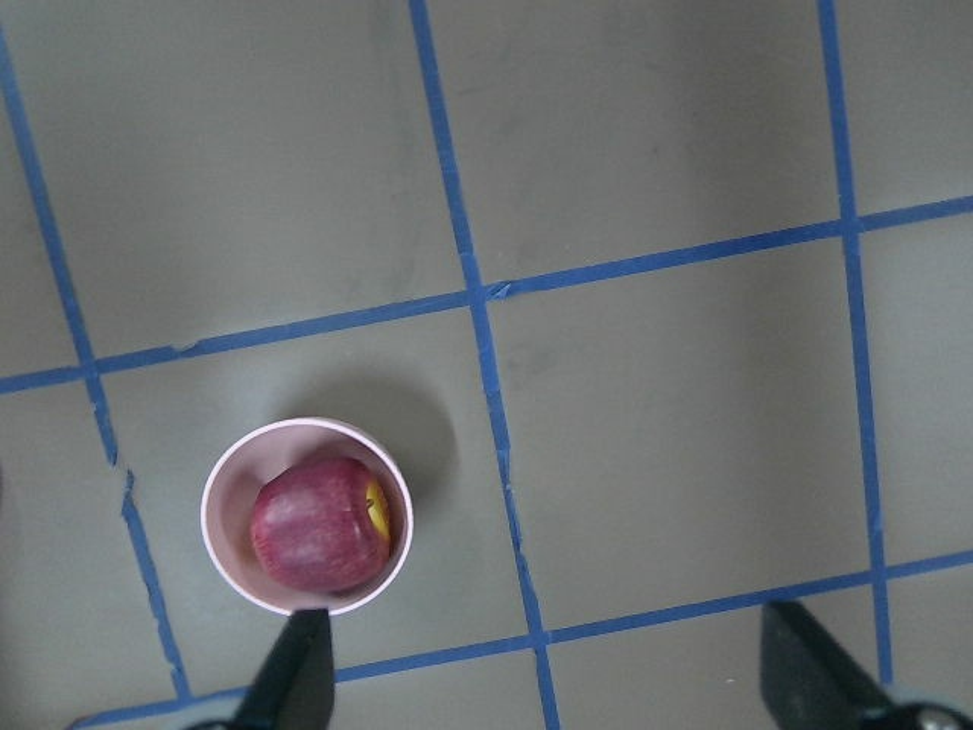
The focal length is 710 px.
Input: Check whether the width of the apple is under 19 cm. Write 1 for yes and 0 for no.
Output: 1
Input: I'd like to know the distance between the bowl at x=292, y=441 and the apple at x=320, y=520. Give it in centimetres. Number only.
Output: 7.0
